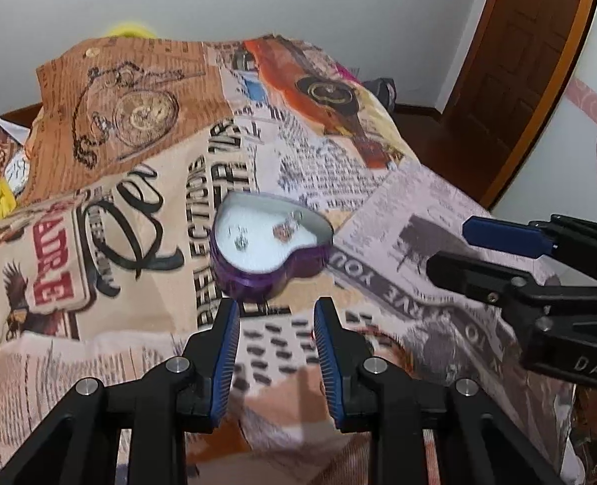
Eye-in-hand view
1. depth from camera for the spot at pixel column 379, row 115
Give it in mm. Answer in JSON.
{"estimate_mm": 691}
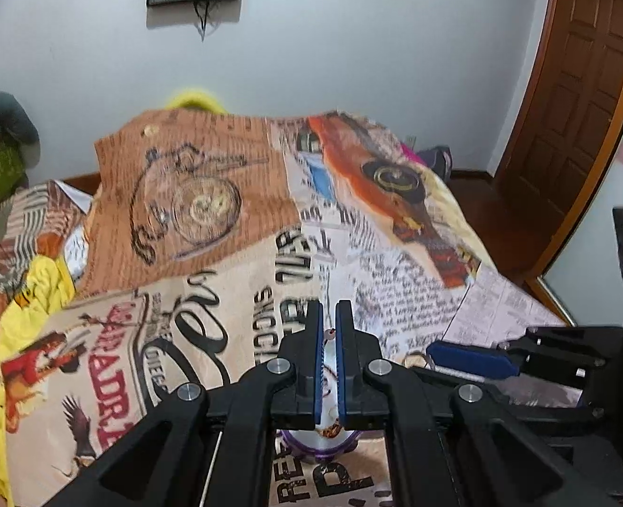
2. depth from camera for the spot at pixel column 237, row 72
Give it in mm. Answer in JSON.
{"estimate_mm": 1071}
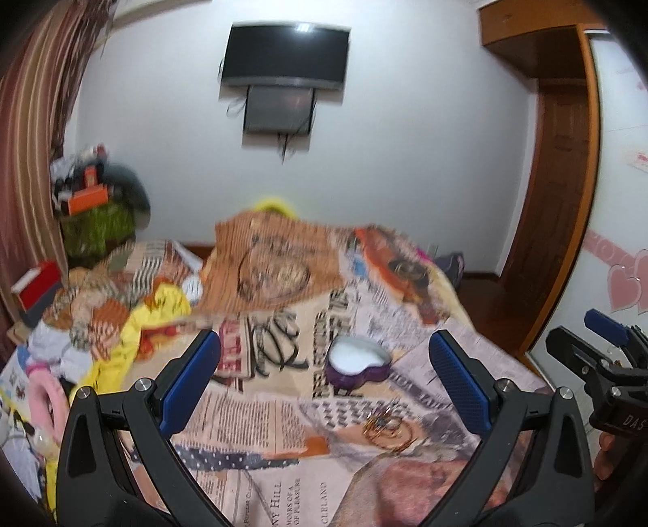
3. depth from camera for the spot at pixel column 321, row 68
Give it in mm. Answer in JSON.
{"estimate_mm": 1122}
